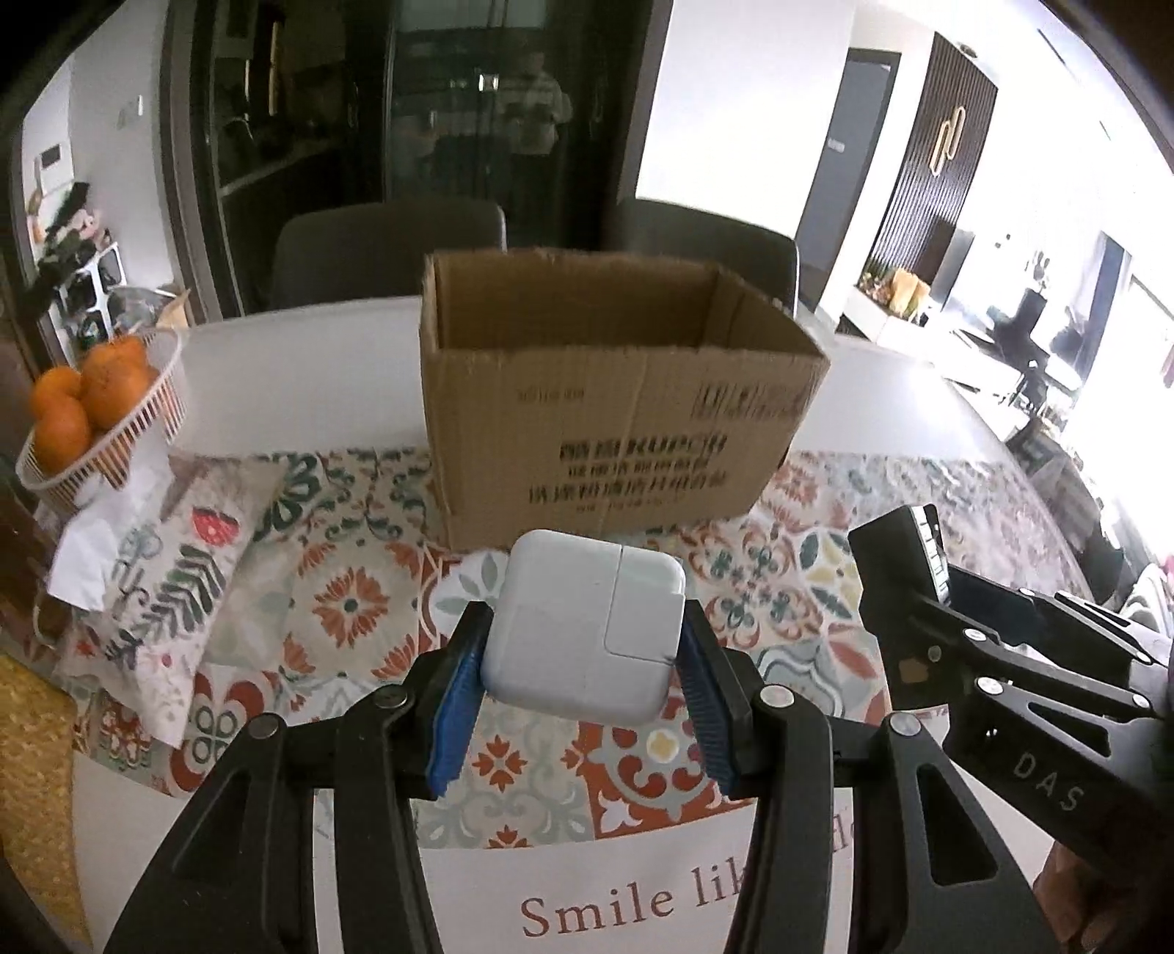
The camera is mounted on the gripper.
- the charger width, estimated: 4.3 cm
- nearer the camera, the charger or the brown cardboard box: The charger
